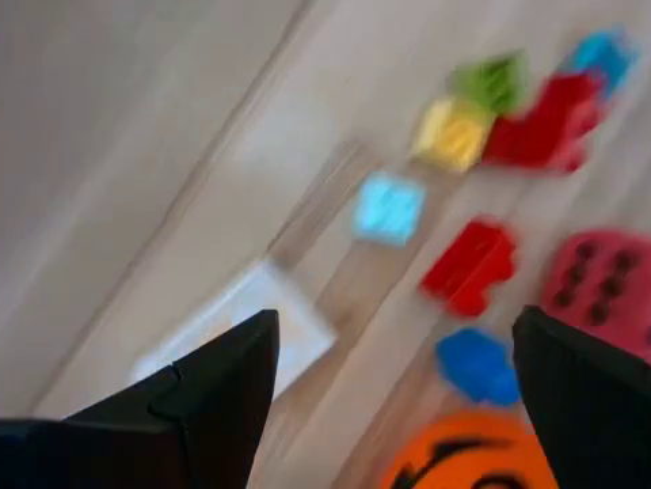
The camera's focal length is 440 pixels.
Say how far the spot at pixel x=53, y=90 is from the spot at pixel x=117, y=245. (in m)
Estimated: 0.076 metres.
State how much farther from the camera the spot at pixel x=366, y=436 is than the spot at pixel x=621, y=446. (in m)
About 0.241 metres further away.
Along the viewing direction, how far away is the spot at pixel x=126, y=342, in m?
That's 0.241 metres.
Please give distance of the spot at pixel x=76, y=76 from the spot at pixel x=590, y=76. (in m)
~0.290 metres
The spot at pixel x=590, y=76 is it farther from camera than the spot at pixel x=117, y=245?
yes
Is it more than 0.085 metres from the camera to the spot at pixel x=76, y=76?
yes
please estimate depth for the spot at pixel x=53, y=90
(in m)
Looks like 0.208 metres.
